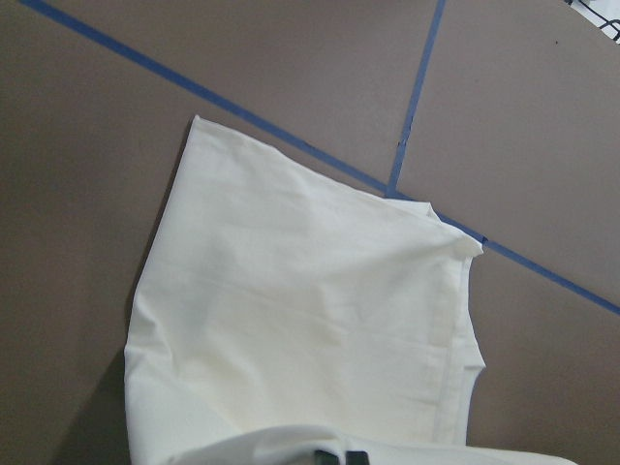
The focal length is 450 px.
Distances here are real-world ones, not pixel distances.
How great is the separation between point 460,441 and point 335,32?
0.43 meters

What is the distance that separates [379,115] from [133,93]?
242mm

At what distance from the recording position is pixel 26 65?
0.35 metres

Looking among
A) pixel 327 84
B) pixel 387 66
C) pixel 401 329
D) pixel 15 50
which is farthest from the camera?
pixel 387 66

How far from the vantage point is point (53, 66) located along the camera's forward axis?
14.12 inches

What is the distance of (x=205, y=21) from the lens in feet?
1.37

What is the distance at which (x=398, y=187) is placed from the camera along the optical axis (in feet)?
1.53

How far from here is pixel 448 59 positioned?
20.90 inches

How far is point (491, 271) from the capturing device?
0.50 meters

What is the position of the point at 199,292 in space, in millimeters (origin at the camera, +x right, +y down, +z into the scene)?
(-90, 46, 363)

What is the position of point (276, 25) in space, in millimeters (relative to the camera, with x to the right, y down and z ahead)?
(-34, -208, 447)

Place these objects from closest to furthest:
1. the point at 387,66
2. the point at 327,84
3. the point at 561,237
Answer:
the point at 327,84, the point at 387,66, the point at 561,237

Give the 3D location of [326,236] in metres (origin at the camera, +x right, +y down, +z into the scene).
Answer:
(0.015, 0.002, 0.408)

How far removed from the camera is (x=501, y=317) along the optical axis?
0.49 m

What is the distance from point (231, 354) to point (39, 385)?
0.446ft

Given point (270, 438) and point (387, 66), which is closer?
point (270, 438)

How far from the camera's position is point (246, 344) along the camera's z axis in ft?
1.20

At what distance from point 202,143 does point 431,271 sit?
25.3 centimetres

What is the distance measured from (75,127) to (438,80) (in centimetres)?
38.2

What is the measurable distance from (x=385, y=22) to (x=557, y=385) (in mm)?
449

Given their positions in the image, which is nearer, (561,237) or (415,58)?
(415,58)

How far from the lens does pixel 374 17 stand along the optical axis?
1.634 ft

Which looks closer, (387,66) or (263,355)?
(263,355)
